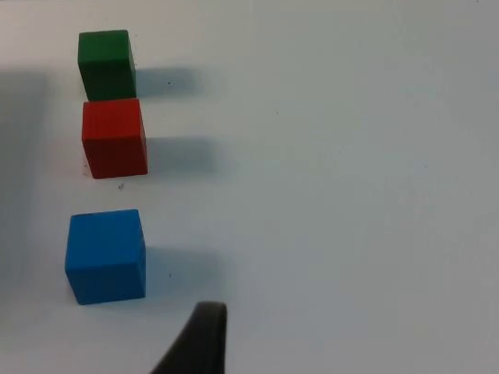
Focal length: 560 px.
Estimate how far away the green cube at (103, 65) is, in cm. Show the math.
True size ≈ 5.1 cm
Edges: (79, 67), (133, 63)
Size in pixels = √((133 − 79)² + (67 − 63)²) = 54 px
Depth = focal length × true size / size in pixels = 560 × 5.1 / 54 = 52.9 cm
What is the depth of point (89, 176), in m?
0.519
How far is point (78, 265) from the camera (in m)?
0.395
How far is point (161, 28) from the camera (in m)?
0.678
